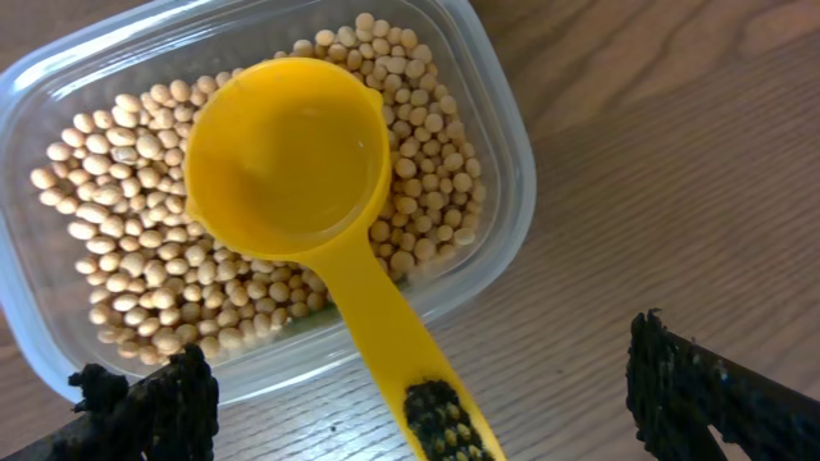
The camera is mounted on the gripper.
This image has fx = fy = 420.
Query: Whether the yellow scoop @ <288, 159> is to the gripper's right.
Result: No
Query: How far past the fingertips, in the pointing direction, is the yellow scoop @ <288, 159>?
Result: 7.3 centimeters
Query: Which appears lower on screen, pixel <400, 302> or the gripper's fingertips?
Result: The gripper's fingertips
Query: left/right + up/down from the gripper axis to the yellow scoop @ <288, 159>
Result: Left 4.2 centimeters, up 3.2 centimeters
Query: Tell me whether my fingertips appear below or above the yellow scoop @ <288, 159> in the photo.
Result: Below
